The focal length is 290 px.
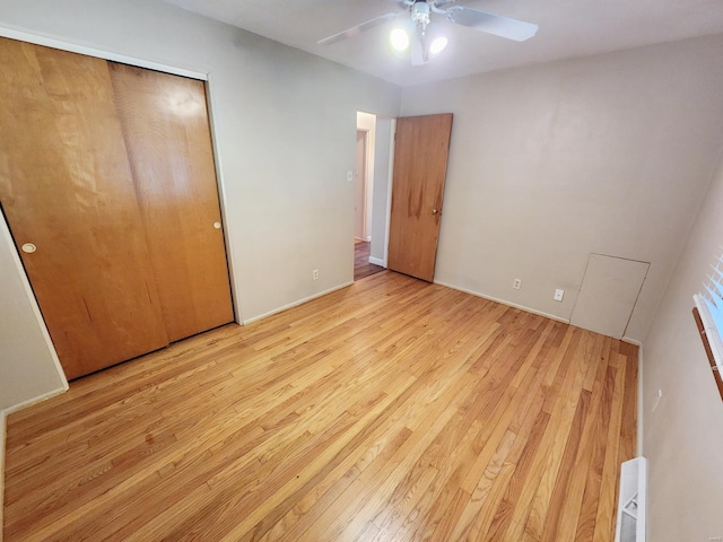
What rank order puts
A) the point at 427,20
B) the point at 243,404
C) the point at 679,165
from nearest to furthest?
the point at 427,20, the point at 243,404, the point at 679,165

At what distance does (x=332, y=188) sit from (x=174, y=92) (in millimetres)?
1477

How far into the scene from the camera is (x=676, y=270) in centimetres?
217

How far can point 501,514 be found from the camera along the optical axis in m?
1.25

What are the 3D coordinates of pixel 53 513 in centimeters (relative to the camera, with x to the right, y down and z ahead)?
(-129, 101, 121)

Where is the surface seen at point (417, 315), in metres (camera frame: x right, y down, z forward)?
(0.56, 0.45, 2.90)

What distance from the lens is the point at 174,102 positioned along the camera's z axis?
192 centimetres

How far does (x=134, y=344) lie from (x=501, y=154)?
3.57 meters

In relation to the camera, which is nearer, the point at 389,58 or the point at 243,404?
the point at 243,404

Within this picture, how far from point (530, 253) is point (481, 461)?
2.14 m

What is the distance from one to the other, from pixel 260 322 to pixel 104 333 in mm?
1091

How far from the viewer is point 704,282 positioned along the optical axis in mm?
1507

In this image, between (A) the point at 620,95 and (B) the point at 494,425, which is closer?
(B) the point at 494,425

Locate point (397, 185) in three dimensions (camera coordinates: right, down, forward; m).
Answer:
(0.46, -1.09, 3.70)

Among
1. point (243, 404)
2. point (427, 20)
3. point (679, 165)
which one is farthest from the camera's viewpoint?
point (679, 165)

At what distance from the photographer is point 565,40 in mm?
2031

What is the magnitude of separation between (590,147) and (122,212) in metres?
3.56

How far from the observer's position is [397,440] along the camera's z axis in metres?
1.57

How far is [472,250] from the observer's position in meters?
3.31

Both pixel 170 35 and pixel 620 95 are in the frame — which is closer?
pixel 170 35

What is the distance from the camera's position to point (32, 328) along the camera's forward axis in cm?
166

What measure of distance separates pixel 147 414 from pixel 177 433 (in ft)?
0.88

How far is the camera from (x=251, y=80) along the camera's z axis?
85.7 inches
